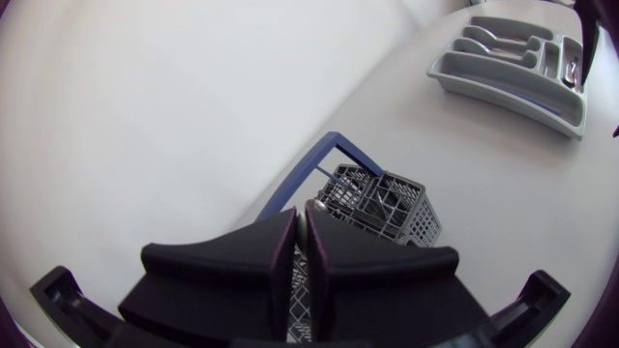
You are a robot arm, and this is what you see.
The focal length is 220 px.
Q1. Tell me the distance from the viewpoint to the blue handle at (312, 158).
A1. Approximately 0.206 meters.

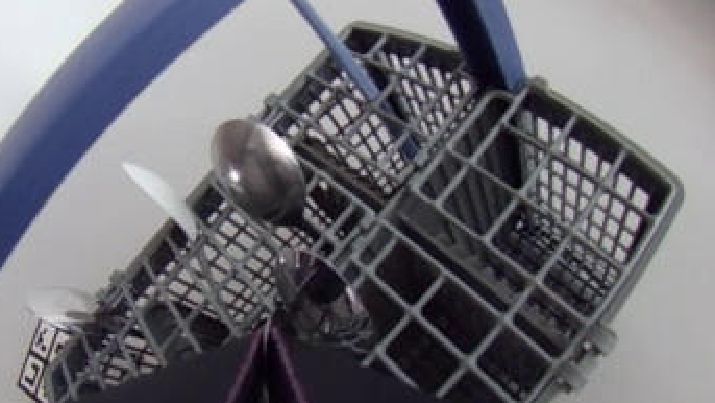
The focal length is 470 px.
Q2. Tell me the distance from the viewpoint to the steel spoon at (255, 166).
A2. Approximately 0.136 meters.

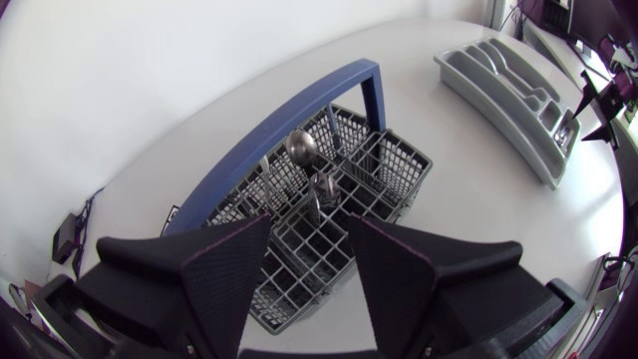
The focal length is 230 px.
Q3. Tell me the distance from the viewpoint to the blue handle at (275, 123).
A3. Approximately 0.131 meters.

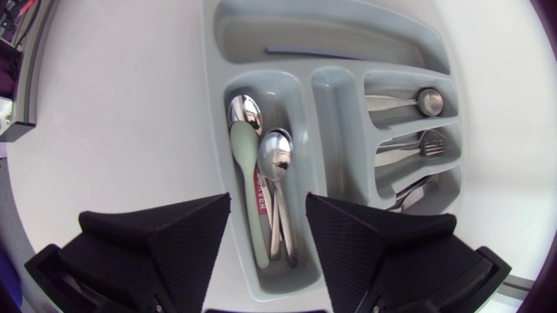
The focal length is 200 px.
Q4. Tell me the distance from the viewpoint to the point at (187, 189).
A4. Approximately 0.158 meters.

